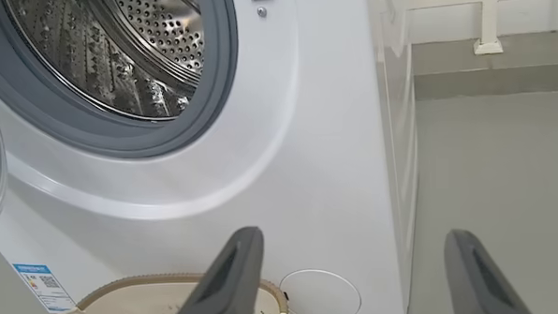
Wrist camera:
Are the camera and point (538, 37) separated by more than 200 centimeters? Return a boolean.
false
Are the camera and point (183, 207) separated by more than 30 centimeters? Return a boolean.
true
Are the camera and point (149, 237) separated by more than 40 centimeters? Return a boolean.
true
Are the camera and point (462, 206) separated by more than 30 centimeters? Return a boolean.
true
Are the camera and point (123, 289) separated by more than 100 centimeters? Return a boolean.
false
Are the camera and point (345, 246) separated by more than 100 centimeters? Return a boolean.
false
